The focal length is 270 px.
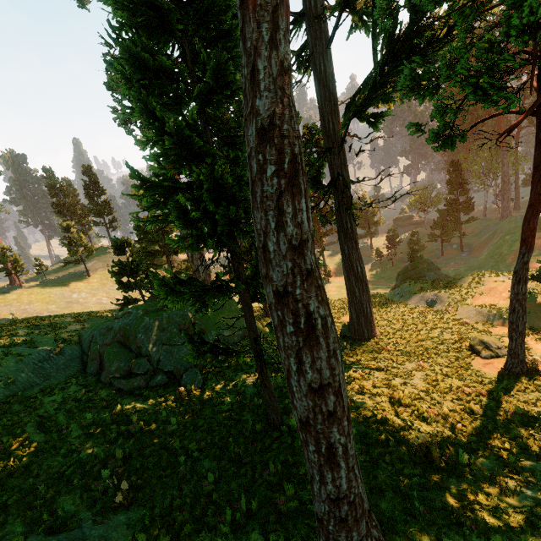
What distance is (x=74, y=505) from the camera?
7.06 metres

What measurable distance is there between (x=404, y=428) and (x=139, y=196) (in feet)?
34.0

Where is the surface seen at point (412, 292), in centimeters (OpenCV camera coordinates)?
(1534, 232, 2912)

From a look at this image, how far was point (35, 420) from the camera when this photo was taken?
1052cm

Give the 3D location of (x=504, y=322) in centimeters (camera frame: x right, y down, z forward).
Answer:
(1519, 338, 1758)

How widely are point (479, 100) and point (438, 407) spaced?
10849mm

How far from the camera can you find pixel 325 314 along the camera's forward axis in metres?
3.88

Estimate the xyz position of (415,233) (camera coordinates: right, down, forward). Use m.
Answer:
(26.03, -6.60, 48.56)

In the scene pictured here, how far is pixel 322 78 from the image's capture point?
1722cm

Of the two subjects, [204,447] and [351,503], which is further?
[204,447]

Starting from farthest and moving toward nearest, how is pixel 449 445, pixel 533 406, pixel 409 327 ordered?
pixel 409 327
pixel 533 406
pixel 449 445

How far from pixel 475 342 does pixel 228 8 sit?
60.6 ft

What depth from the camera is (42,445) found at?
917 cm

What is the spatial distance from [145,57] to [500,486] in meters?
12.5

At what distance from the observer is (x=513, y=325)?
12305 mm

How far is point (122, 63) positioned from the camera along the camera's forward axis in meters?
5.55

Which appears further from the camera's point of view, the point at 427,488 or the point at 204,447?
the point at 204,447

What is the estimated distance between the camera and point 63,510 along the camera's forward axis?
22.4ft

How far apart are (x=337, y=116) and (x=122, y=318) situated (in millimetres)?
18272

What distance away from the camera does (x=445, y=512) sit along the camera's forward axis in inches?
231

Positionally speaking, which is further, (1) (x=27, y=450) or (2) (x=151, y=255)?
(2) (x=151, y=255)

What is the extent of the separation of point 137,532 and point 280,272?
284 inches

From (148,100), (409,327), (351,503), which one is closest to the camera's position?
(351,503)
